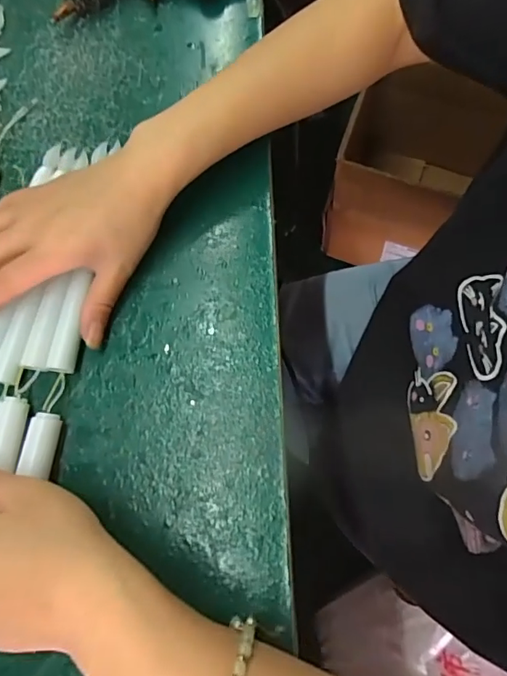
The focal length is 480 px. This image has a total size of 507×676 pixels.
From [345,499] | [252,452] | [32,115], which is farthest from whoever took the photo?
[345,499]

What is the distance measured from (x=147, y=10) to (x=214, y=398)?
0.34 m

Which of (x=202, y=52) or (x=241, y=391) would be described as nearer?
(x=241, y=391)

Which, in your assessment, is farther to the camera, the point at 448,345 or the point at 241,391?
the point at 448,345

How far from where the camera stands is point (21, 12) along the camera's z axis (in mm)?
391

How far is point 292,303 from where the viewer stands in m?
0.54

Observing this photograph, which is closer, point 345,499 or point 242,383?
point 242,383

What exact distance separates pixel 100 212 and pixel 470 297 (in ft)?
0.91

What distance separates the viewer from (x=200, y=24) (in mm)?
375

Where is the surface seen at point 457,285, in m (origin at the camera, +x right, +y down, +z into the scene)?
(0.166, -0.046, 0.380)

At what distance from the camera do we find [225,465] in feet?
0.96

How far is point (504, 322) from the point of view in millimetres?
308

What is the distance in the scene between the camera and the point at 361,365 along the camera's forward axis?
495mm

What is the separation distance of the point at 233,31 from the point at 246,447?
33.0 cm

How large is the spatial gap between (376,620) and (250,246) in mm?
788

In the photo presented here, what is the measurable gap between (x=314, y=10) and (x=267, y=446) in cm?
29.0

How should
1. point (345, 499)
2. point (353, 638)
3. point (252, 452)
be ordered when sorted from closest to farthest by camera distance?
1. point (252, 452)
2. point (345, 499)
3. point (353, 638)

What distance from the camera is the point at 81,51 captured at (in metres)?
0.38

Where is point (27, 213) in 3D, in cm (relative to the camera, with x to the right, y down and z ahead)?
(-14.1, -8.1, 29.3)

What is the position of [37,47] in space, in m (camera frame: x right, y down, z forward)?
(-0.185, -0.252, 0.381)

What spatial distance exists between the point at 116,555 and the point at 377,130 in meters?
0.70

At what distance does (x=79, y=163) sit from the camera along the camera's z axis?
0.34m

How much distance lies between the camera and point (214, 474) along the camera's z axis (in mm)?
293
